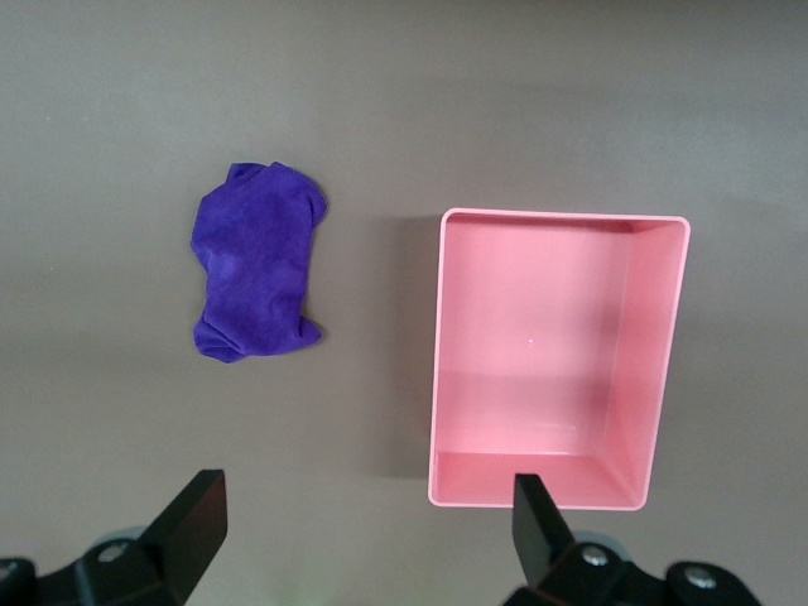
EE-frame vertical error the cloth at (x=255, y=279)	Up 4 centimetres.
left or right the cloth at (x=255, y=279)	Left.
